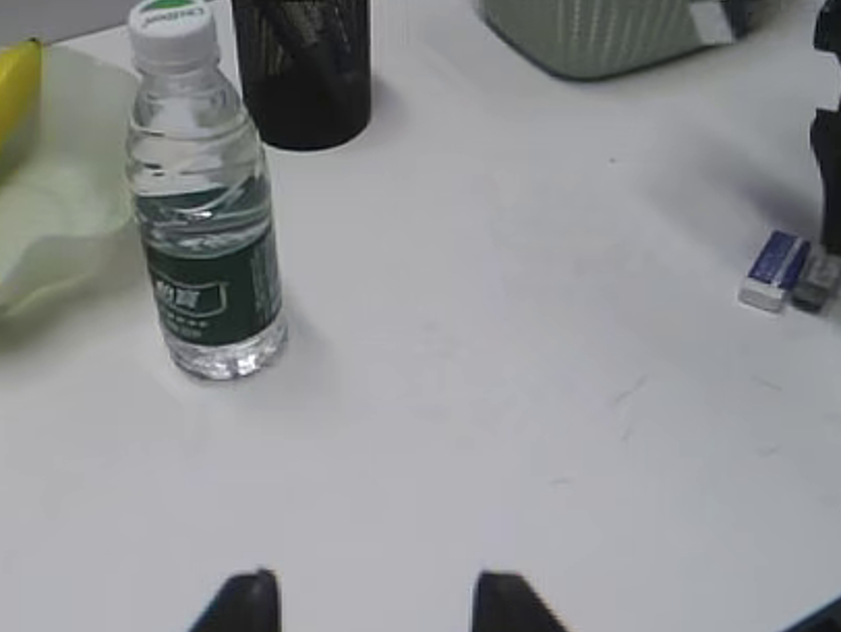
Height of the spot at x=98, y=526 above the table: 0.0 centimeters
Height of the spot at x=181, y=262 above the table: 7.6 centimeters
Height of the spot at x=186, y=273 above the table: 7.0 centimeters
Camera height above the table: 35.7 centimeters
